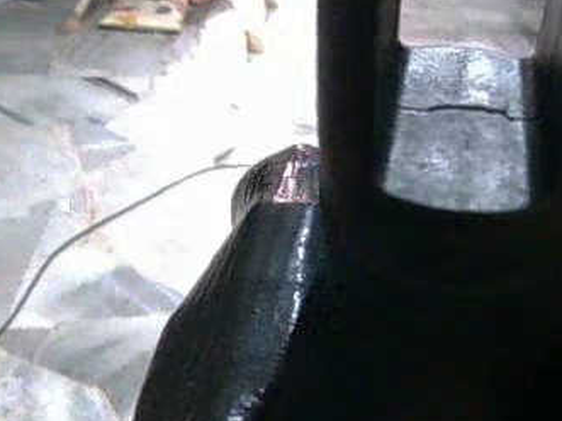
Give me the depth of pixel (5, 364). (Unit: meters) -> 1.168 meters
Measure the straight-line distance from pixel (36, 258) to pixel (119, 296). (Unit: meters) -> 0.197 meters
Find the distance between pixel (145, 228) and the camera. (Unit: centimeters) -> 146.6 centimeters
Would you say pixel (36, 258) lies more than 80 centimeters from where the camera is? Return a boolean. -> true
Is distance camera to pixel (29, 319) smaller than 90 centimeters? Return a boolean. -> false
